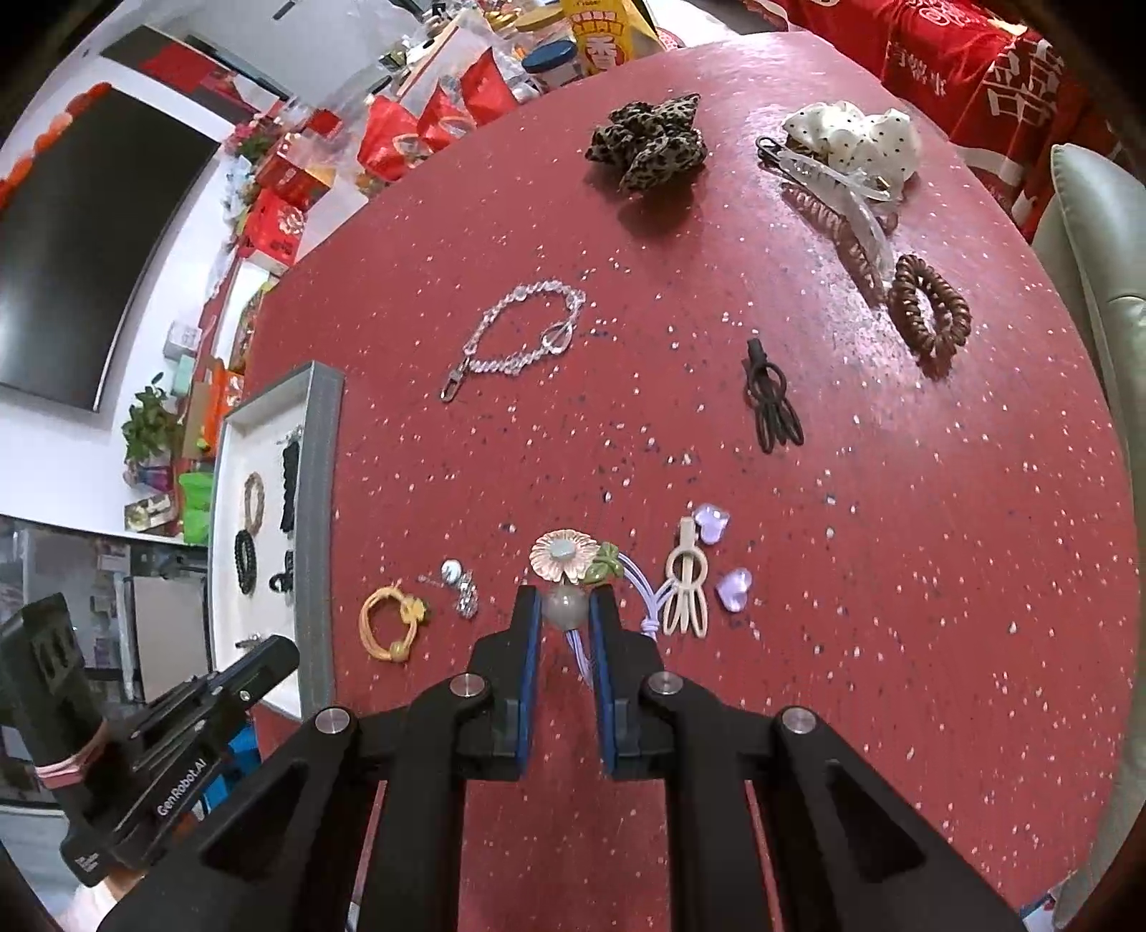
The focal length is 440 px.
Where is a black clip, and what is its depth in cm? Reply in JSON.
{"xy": [778, 422], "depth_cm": 18.9}
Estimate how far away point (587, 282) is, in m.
0.25
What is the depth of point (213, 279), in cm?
150.9
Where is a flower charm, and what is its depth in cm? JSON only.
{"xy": [566, 551], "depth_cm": 13.0}
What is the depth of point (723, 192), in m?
0.22
